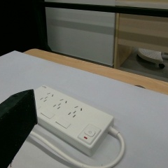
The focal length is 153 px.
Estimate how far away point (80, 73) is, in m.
0.507
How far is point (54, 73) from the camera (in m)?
0.508
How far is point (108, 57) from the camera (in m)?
1.665
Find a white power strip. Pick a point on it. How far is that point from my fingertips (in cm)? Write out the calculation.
Where the fingertips would meet: pixel (106, 92), depth ≈ 11.2 cm
White power strip: pixel (70, 119), depth ≈ 30.6 cm
Forward = object depth - fingertip depth = 30.6 - 11.2 = 19.4 cm
Right of the fingertips ≈ -5.7 cm
Down from the fingertips ≈ 6.5 cm
Total distance = √(forward² + right² + down²) = √(19.4² + (-5.7)² + 6.5²) = 21.2 cm
